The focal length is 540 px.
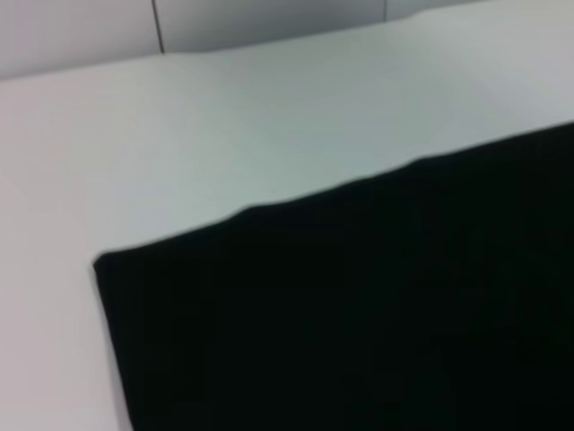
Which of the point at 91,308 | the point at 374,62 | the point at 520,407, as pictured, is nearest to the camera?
the point at 520,407

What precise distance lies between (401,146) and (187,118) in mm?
226

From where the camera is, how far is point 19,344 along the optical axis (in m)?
0.338

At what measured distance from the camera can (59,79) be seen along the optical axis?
2.268ft

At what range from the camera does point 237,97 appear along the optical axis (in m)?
0.615

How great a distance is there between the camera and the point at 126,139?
548 millimetres

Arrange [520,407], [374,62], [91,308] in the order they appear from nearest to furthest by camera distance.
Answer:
[520,407]
[91,308]
[374,62]

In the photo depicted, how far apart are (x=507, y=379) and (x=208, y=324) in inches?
6.75

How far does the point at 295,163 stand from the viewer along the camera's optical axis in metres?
0.489

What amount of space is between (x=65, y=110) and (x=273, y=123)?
240 millimetres

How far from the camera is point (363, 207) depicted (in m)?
0.425

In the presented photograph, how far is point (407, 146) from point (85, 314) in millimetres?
311

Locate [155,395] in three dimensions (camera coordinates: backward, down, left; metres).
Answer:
(-0.298, 0.096, 0.068)

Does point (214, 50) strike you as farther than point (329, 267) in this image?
Yes

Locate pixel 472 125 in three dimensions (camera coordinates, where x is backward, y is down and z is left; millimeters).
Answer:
(-527, -89, -183)

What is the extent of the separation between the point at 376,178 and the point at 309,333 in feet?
0.588

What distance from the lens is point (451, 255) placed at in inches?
14.74

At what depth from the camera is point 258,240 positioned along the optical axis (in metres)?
0.401

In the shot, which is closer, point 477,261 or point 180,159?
point 477,261

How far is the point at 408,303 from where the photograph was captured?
0.341 meters

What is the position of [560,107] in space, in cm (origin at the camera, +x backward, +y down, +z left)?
(-54.5, -11.0, -27.7)

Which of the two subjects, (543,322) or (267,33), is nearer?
(543,322)

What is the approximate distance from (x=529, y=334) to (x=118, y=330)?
0.244 m
